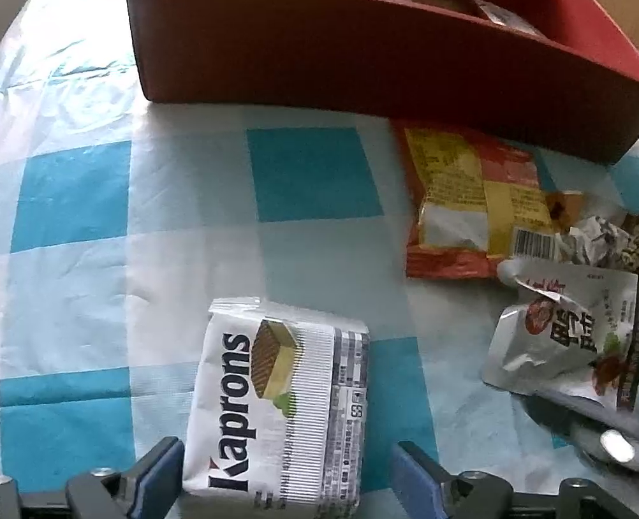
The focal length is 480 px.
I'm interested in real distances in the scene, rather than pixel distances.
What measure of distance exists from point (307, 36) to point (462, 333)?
0.15 m

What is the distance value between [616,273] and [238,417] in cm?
18.5

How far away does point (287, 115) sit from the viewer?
0.770ft

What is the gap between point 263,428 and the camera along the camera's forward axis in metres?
0.14

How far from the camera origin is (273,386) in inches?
5.87

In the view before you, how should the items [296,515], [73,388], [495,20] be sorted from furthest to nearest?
1. [495,20]
2. [73,388]
3. [296,515]

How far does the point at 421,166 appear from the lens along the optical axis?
0.21 meters

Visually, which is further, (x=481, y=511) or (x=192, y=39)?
(x=192, y=39)

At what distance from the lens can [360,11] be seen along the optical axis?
188mm

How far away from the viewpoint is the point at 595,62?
201mm

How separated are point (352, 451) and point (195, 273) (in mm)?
92

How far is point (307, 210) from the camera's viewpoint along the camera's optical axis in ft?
0.68

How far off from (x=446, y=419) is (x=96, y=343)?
138 mm

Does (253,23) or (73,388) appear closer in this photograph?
(73,388)

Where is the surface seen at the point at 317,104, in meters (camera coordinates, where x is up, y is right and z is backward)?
(0.080, 0.000, -0.236)

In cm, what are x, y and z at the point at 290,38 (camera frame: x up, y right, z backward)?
(10.2, -1.2, -20.0)

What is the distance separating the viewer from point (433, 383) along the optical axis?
0.582 ft
